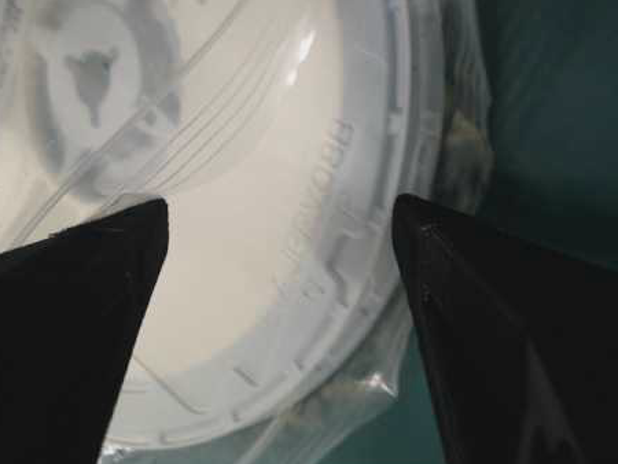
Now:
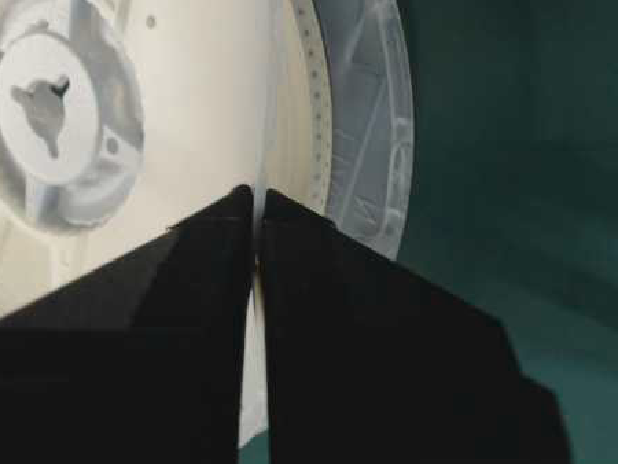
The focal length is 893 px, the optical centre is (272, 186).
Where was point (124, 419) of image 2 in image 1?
on the gripper
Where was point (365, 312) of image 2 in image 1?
on the gripper
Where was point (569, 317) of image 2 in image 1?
out of view
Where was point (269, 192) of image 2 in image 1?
moved
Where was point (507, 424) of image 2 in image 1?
on the gripper
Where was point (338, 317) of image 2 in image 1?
on the gripper
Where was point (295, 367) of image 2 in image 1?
on the gripper
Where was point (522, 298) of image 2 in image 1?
out of view
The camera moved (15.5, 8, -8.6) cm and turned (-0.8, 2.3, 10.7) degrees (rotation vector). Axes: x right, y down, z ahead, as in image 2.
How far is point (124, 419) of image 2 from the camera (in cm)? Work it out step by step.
In image 1: it moves with the camera, so can't triangulate
Estimated depth ≈ 8.1 cm
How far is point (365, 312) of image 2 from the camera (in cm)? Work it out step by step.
In image 1: it moves with the camera, so can't triangulate
Estimated depth ≈ 9.1 cm
